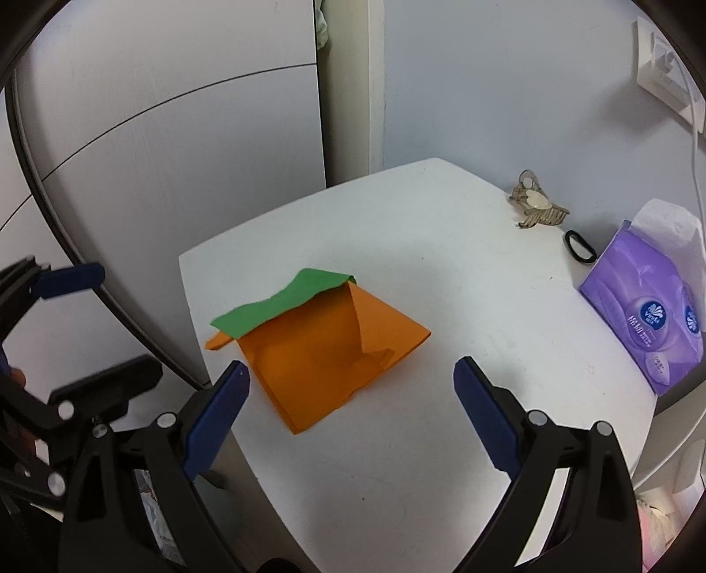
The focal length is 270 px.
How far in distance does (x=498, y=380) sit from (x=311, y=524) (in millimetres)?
120

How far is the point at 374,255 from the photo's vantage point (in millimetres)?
193

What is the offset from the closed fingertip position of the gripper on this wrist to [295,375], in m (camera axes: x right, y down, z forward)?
(-0.029, 0.005, 0.001)

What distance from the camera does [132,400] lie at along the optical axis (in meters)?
0.378

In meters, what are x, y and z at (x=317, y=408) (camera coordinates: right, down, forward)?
(-0.016, 0.056, 0.122)

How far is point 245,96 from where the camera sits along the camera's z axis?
260 mm

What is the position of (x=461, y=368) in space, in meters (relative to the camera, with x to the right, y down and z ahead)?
(0.044, 0.031, 0.100)

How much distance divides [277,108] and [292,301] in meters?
0.305

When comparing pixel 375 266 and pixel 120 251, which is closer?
pixel 375 266

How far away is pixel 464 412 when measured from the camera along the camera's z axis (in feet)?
0.391

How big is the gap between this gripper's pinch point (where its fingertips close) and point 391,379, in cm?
2.1

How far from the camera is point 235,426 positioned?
0.117 metres

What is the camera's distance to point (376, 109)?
1.133ft

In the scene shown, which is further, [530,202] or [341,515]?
[530,202]

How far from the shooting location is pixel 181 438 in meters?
0.059

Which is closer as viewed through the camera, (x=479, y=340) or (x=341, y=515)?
(x=341, y=515)

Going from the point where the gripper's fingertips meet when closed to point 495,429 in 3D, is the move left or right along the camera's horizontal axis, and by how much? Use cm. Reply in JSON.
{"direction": "right", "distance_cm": 4.5}

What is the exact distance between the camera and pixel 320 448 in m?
0.111

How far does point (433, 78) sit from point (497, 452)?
1.249 feet

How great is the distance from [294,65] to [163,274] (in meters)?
0.354

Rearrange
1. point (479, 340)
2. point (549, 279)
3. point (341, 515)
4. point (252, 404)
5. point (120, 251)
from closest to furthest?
point (341, 515) < point (252, 404) < point (479, 340) < point (549, 279) < point (120, 251)

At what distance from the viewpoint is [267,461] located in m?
0.105

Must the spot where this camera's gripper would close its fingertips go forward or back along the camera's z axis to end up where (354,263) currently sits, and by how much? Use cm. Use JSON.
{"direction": "forward", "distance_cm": 5.8}

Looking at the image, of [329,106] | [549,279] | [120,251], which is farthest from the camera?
[329,106]

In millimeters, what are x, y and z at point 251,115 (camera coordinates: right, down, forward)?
(-131, -233, 285)

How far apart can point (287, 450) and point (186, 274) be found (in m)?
0.156
